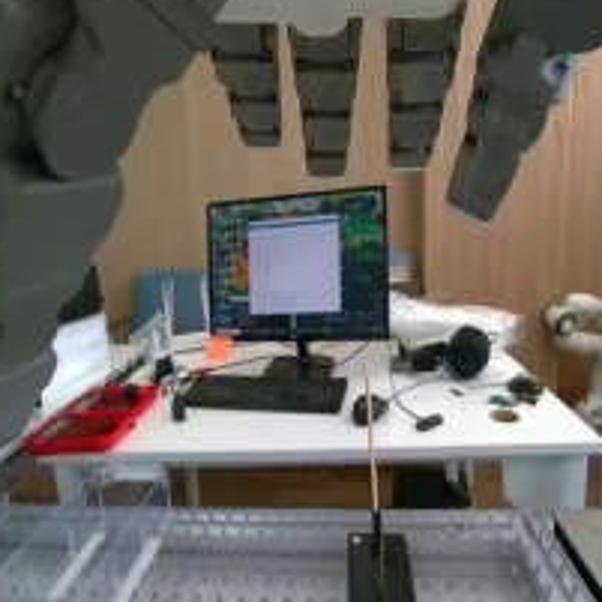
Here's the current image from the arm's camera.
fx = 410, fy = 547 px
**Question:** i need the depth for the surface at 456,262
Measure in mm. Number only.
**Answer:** 2659

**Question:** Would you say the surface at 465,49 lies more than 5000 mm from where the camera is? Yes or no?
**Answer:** no

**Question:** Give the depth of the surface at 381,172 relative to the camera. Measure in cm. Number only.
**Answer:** 285.4

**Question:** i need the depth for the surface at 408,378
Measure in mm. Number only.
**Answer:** 1140

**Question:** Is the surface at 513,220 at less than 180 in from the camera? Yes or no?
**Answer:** yes

